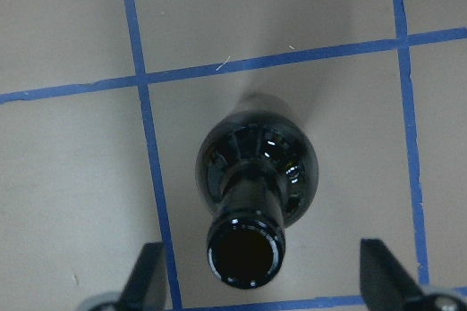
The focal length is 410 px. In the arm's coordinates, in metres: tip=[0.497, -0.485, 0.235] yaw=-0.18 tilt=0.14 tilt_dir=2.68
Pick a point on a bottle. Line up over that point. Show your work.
Bottle: pixel (257, 163)
Spot straight below the gripper: (261, 257)
Gap right in the picture ~ -0.005 m
Gap up in the picture ~ 0.028 m
Picture right, in the arm's axes = (cos(yaw), sin(yaw)) = (cos(-0.18), sin(-0.18)) = (0.984, -0.179)
Picture up, in the arm's axes = (-sin(yaw), cos(yaw)) = (0.179, 0.984)
Move = gap right * picture right + gap up * picture up = -0.005 * (0.984, -0.179) + 0.028 * (0.179, 0.984) = (0.000, 0.028) m
New position = tip + move = (0.497, -0.485) + (0.000, 0.028) = (0.497, -0.457) m
Length of the move = sqrt(0.000**2 + 0.028**2) = 0.028 m
Already lined up (within 0.02 m)? 0.028 >= 0.02, so no
